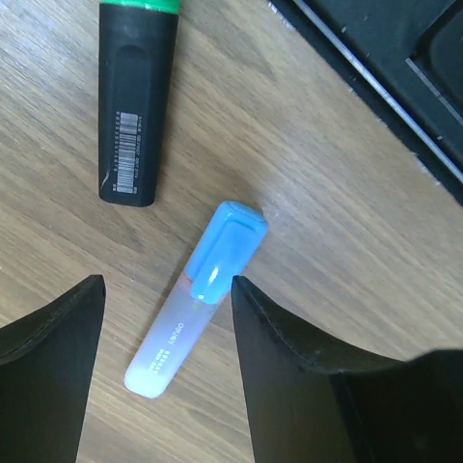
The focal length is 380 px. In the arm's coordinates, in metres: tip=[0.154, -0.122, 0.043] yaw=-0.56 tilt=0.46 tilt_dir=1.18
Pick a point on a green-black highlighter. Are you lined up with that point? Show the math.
Green-black highlighter: pixel (137, 28)
Spot straight below the gripper: (176, 246)
Offset right in the image ≈ -0.011 m
Offset up in the image ≈ 0.090 m
Image right, in the arm's axes = (cos(yaw), sin(yaw)) = (cos(-0.56), sin(-0.56)) = (0.847, -0.531)
Image up, in the arm's axes = (-sin(yaw), cos(yaw)) = (0.531, 0.847)
Move = offset right · image right + offset up · image up = -0.011 · (0.847, -0.531) + 0.090 · (0.531, 0.847) = (0.038, 0.082) m
Target = tip + move = (0.154, -0.122) + (0.038, 0.082) = (0.192, -0.040) m
Distance to move = √(0.038² + 0.082²) = 0.090 m
Lined up (within 0.02 m)? 0.090 ≥ 0.02, so no
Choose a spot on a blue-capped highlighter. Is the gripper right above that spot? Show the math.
Blue-capped highlighter: pixel (235, 231)
Spot straight below the gripper: (176, 246)
Offset right in the image ≈ 0.027 m
Offset up in the image ≈ 0.016 m
Image right, in the arm's axes = (cos(yaw), sin(yaw)) = (cos(-0.56), sin(-0.56)) = (0.847, -0.531)
Image up, in the arm's axes = (-sin(yaw), cos(yaw)) = (0.531, 0.847)
Move = offset right · image right + offset up · image up = 0.027 · (0.847, -0.531) + 0.016 · (0.531, 0.847) = (0.031, -0.001) m
Target = tip + move = (0.154, -0.122) + (0.031, -0.001) = (0.185, -0.123) m
Distance to move = √(0.031² + (-0.001)²) = 0.031 m
Lined up (within 0.02 m)? 0.031 ≥ 0.02, so no
